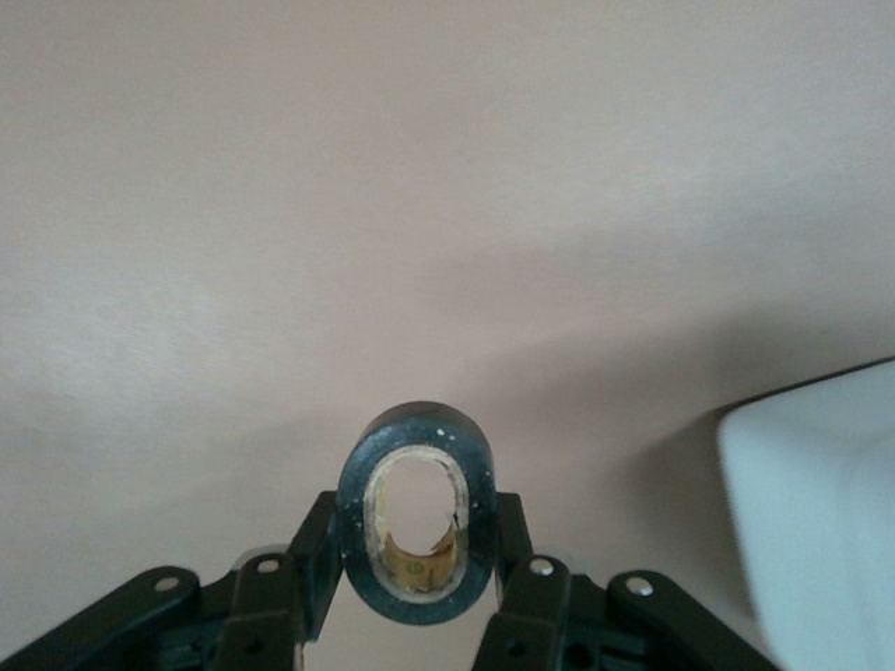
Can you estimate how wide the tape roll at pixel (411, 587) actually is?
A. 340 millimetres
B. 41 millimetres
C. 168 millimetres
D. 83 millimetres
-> B
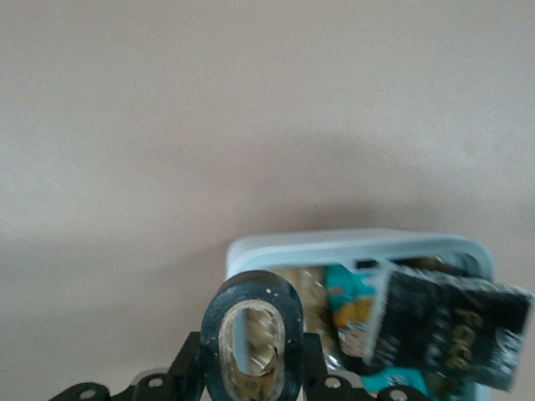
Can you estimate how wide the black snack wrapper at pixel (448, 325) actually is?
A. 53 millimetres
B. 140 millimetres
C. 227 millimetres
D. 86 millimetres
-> A
